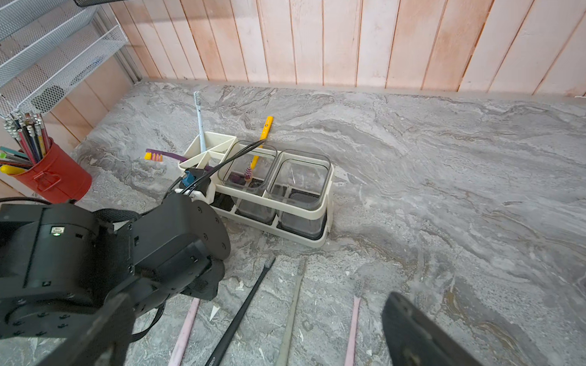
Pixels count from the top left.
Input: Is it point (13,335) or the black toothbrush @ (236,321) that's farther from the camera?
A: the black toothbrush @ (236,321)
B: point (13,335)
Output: A
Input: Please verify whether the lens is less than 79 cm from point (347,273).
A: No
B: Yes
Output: B
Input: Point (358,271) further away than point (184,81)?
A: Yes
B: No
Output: B
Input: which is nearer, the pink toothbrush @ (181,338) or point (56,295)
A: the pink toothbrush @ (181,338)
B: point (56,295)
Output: B
